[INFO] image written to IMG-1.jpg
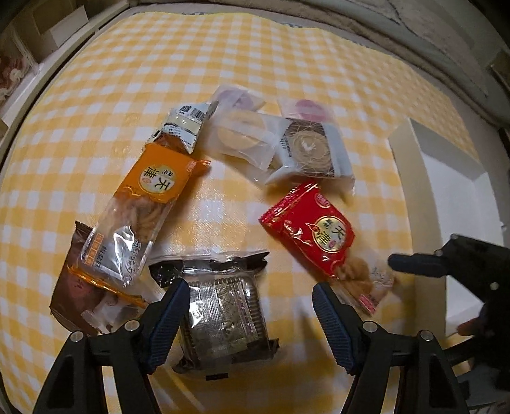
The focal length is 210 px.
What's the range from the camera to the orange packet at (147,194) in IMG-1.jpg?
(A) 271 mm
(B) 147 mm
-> B
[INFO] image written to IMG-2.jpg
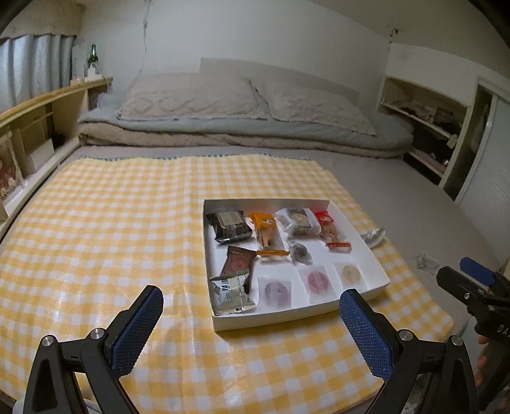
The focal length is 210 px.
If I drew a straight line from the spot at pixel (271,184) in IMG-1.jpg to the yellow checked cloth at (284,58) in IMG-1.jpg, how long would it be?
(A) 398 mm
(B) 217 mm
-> B
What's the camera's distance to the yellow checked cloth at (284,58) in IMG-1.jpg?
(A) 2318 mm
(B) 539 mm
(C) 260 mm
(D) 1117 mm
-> C
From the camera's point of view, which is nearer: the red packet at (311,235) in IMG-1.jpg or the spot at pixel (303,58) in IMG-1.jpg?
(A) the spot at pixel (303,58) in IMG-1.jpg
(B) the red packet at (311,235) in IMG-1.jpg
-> B
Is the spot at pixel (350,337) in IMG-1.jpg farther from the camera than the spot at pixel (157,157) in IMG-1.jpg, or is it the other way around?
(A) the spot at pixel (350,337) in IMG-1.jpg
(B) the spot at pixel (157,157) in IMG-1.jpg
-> B
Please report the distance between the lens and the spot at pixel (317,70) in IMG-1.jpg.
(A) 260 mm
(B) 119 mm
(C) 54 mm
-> A
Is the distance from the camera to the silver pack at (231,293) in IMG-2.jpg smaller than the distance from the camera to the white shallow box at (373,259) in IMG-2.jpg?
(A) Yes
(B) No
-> A
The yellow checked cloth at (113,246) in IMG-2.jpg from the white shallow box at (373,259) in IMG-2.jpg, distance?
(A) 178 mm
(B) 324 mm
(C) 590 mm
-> C
